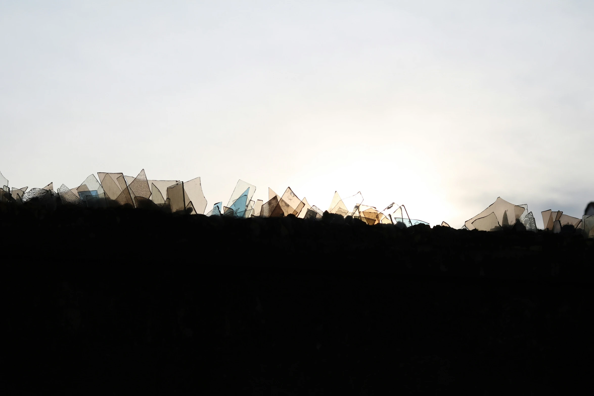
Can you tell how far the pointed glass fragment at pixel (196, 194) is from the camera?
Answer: approximately 1734 millimetres
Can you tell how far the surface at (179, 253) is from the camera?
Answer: approximately 1541 millimetres
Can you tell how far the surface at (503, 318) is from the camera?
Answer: approximately 1633 millimetres
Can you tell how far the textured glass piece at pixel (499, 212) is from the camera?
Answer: approximately 1852 millimetres
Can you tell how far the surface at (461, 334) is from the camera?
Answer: approximately 1622 millimetres
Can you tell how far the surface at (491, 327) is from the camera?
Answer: approximately 1631 millimetres
